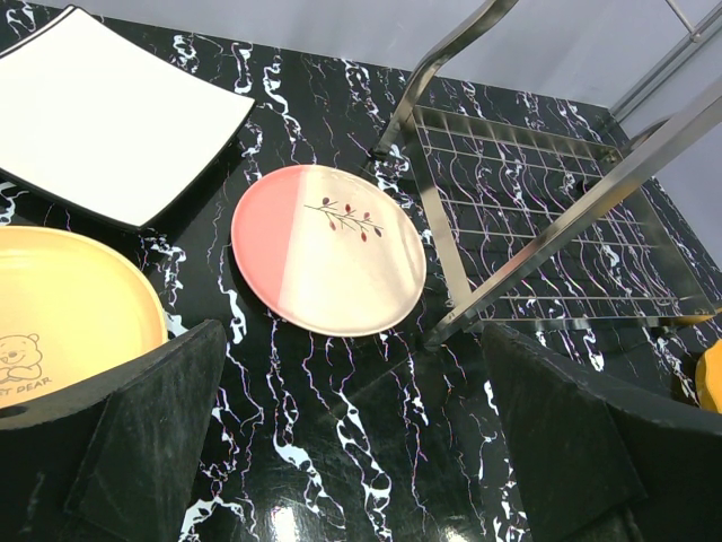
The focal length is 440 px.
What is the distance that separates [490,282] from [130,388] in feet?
1.005

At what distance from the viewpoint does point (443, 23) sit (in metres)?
0.645

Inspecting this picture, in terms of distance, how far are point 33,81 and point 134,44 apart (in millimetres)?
115

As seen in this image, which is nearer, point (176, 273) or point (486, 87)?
point (176, 273)

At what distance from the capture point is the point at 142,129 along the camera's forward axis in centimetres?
42.7

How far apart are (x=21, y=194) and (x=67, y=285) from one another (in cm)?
10.6

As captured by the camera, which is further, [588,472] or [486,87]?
[486,87]

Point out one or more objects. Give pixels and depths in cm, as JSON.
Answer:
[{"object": "counter", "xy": [340, 429], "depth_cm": 37.7}]

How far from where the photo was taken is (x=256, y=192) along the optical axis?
453 millimetres

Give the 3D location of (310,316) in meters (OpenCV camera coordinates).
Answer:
(-0.048, 0.039, 0.411)

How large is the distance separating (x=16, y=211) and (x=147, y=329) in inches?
6.31

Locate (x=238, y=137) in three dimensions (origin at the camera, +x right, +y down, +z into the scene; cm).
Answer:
(-14.2, -15.8, 50.1)

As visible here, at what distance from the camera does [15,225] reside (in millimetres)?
362

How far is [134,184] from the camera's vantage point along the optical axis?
1.273ft

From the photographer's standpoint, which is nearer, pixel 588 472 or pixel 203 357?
pixel 588 472

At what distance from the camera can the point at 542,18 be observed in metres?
0.692

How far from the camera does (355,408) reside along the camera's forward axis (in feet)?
1.286

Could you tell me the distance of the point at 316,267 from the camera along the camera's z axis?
44.2 centimetres
